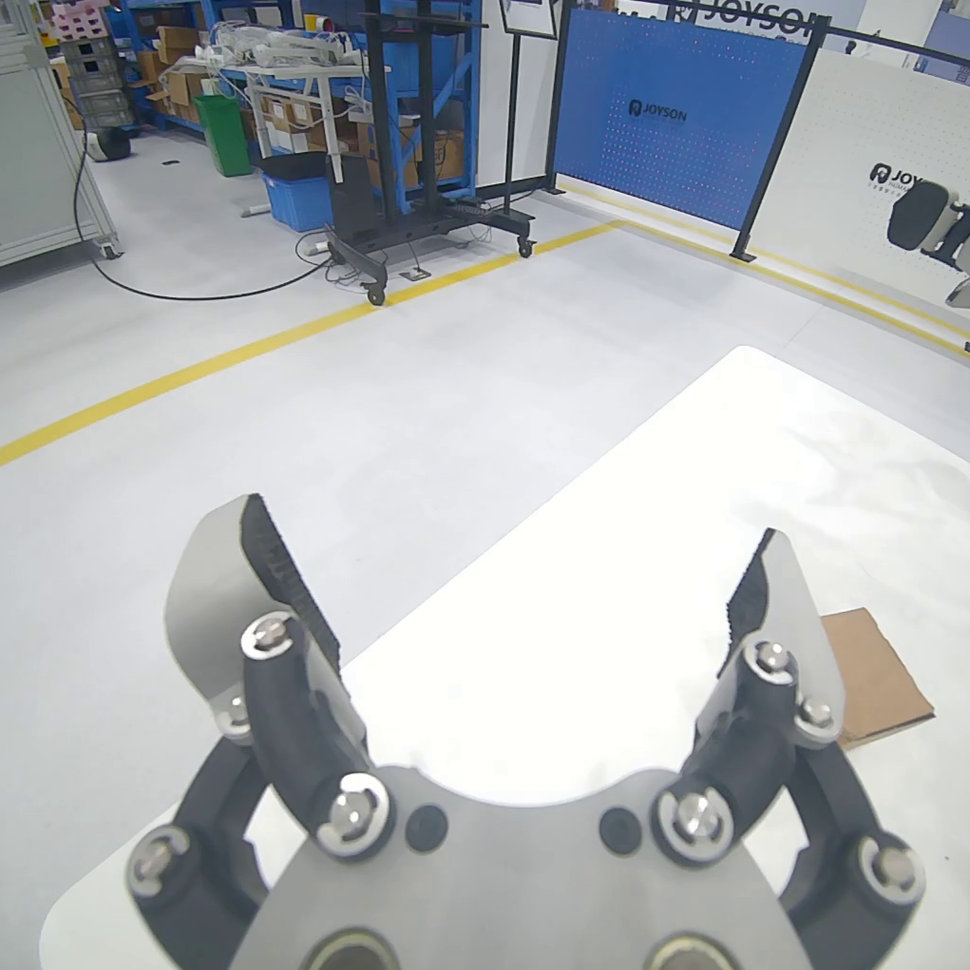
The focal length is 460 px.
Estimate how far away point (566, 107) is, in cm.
296.9
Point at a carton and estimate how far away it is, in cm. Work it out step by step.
Position in the image: (871, 677)
Endpoints: (863, 608), (888, 734)
Apparent span = √((888 - 863)² + (734 - 608)²) = 128 px
True span ≈ 8.8 cm
Distance = focal length × true span / apparent span = 460 × 8.8 / 128 = 31.6 cm
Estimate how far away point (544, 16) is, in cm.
216.2
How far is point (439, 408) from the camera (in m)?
1.52
